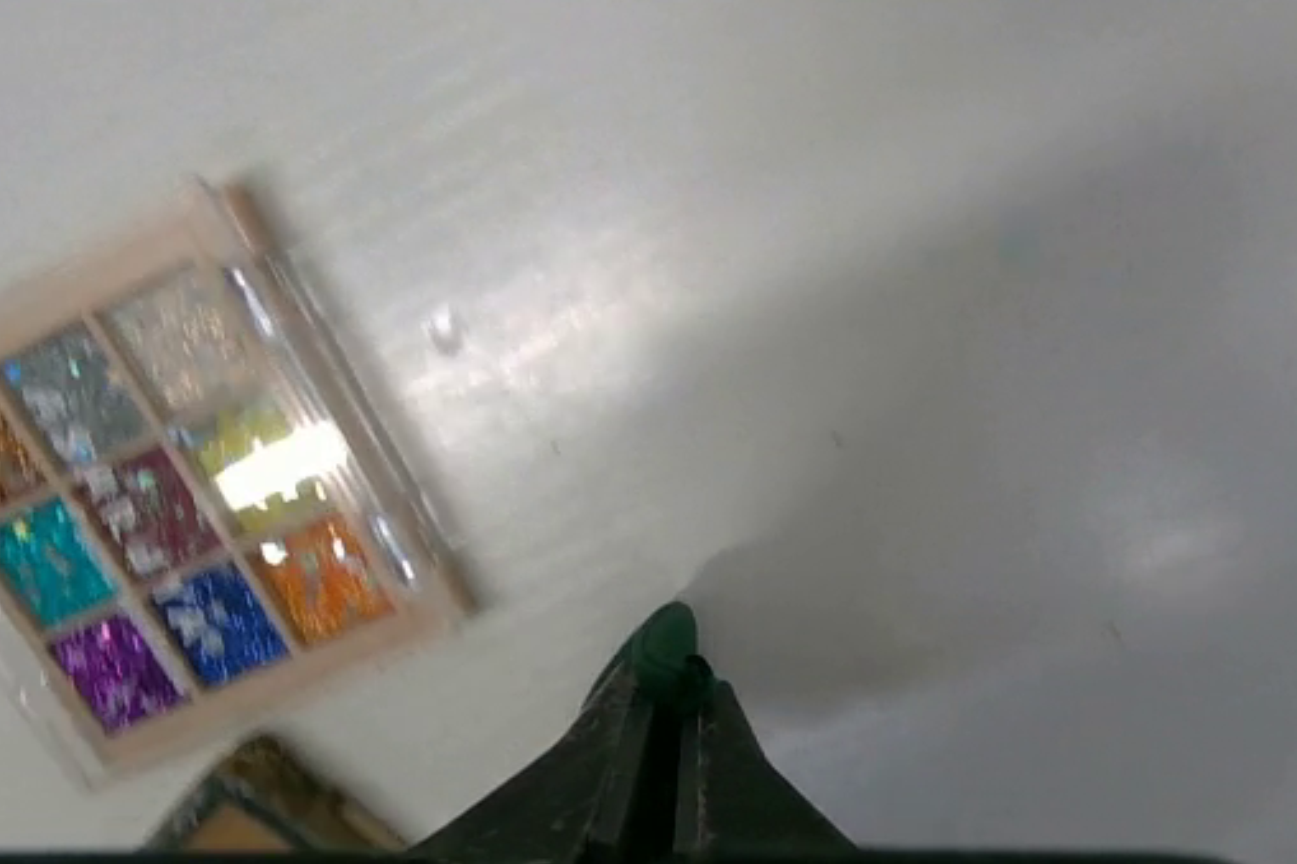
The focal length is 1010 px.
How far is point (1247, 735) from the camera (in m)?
0.155
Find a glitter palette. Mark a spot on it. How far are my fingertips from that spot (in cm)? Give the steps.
Where the fingertips would meet: pixel (672, 695), depth ≈ 14.9 cm
Glitter palette: pixel (128, 452), depth ≈ 14.6 cm
Ahead = object depth − fingertip depth = 14.6 − 14.9 = -0.3 cm
Right of the fingertips ≈ -8.0 cm
Down from the fingertips ≈ -3.6 cm
Distance = √(ahead² + right² + down²) = √((-0.3)² + (-8.0)² + (-3.6)²) = 8.8 cm
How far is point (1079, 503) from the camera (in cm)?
14.4
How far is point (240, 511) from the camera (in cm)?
14.7
